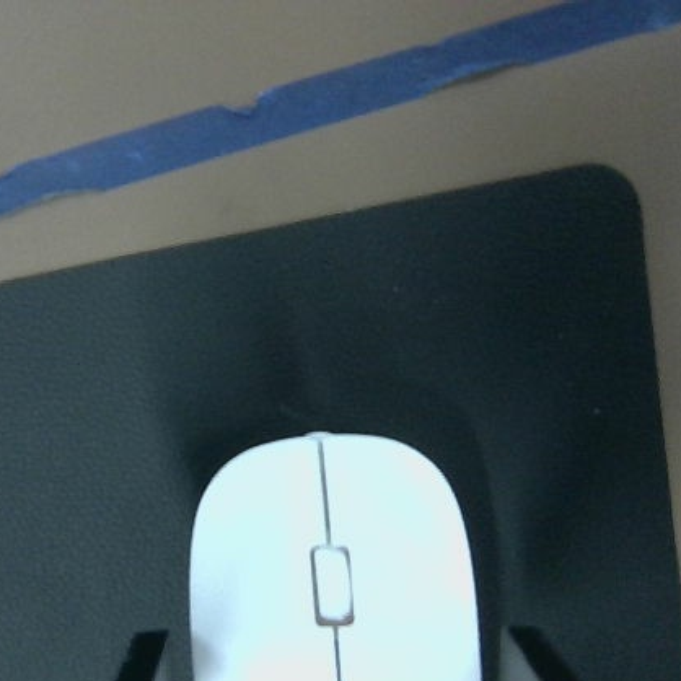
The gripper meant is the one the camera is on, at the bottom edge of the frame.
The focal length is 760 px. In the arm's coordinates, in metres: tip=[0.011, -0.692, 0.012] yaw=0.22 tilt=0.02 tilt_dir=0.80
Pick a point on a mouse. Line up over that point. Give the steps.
Mouse: pixel (333, 636)
Spot straight below the gripper: (334, 663)
Error right in the picture ≈ -0.001 m
Error up in the picture ≈ 0.008 m
Picture right, in the arm's axes = (cos(yaw), sin(yaw)) = (cos(0.22), sin(0.22)) = (0.976, 0.218)
Picture up, in the arm's axes = (-sin(yaw), cos(yaw)) = (-0.218, 0.976)
Move = error right × picture right + error up × picture up = -0.001 × (0.976, 0.218) + 0.008 × (-0.218, 0.976) = (-0.003, 0.008) m
Goal = tip + move = (0.011, -0.692) + (-0.003, 0.008) = (0.008, -0.684) m
Distance to move = √((-0.003)² + 0.008²) = 0.009 m
Lined up to begin with (within 0.02 m)? 0.009 < 0.02, so yes
